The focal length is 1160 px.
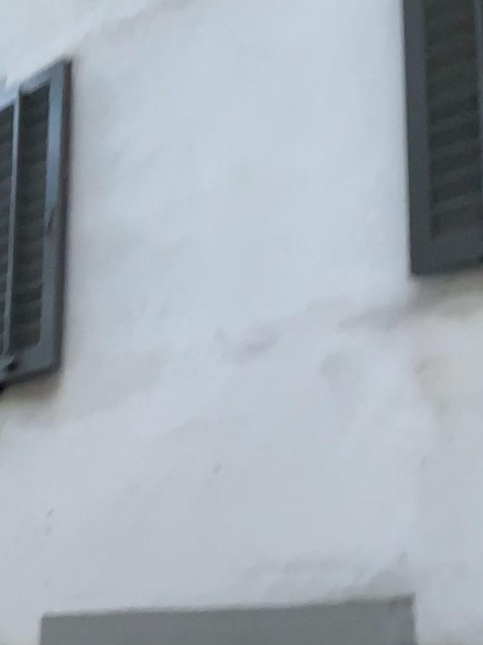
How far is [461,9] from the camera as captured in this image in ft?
12.6

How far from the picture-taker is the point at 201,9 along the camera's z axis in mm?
4735

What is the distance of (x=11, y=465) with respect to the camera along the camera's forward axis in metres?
4.68

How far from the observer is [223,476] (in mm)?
4018

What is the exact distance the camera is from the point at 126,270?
4.62 m

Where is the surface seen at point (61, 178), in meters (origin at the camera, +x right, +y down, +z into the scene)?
(-0.76, -0.60, 4.90)

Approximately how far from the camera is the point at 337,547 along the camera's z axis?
365cm

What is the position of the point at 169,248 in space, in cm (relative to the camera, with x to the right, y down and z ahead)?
(-28, -28, 450)

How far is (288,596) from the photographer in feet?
12.2

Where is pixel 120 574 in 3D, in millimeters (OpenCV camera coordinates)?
(-440, 918, 4168)

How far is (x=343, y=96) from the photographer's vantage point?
4.15 meters

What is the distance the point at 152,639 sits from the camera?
4.00 metres

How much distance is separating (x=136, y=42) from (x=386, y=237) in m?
1.64

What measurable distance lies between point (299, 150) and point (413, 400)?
1.08 m
